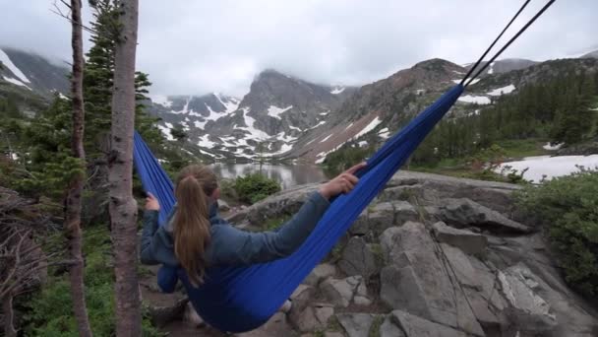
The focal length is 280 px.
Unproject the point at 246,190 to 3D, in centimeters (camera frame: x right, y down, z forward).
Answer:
(-187, 79, 1005)

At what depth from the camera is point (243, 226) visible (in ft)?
18.6

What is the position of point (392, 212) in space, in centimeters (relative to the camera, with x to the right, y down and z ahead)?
(140, 65, 423)

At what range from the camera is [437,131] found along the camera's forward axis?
43.7 meters

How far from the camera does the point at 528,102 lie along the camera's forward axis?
40.9 meters

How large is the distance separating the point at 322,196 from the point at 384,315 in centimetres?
251

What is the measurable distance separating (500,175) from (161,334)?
12.6 meters

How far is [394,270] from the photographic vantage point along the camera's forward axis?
3.25 meters

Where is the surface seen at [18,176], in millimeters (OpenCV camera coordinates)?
(-2650, 79, 2670)

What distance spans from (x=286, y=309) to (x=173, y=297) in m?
1.50

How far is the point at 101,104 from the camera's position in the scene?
6051 mm

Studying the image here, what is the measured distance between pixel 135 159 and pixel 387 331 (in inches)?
113

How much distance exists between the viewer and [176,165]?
816 cm

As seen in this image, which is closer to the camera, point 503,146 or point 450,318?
point 450,318

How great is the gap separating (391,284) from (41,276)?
4588 millimetres

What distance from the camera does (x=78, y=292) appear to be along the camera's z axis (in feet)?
6.99

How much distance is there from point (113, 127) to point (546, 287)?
168 inches

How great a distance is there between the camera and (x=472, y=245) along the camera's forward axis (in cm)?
355

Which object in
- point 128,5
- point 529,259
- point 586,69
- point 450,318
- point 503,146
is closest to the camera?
point 128,5

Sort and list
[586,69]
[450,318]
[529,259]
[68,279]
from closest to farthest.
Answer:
[450,318] → [529,259] → [68,279] → [586,69]

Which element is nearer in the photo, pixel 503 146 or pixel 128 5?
pixel 128 5

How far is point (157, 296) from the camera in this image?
3.66m

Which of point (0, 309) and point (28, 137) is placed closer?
point (0, 309)
